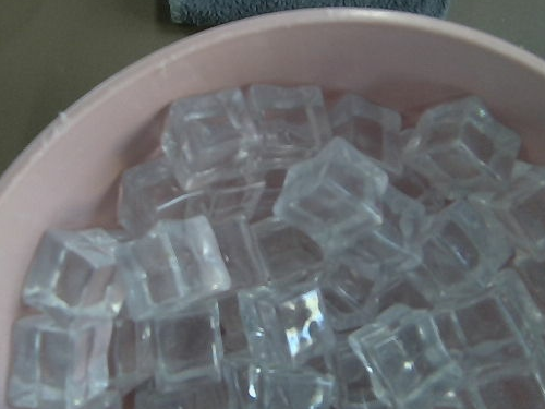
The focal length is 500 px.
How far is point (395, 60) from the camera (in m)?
0.137
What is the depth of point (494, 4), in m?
0.234
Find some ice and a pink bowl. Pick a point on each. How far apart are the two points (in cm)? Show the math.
Ice: pixel (60, 361), depth ≈ 14.4 cm
Pink bowl: pixel (407, 61), depth ≈ 13.7 cm
Difference across the image ≈ 12.8 cm
Depth difference = 14.4 − 13.7 = 0.7 cm
Distance = √(difference across the image² + depth difference²) = √(12.8² + 0.7²) = 12.8 cm
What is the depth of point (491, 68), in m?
0.130
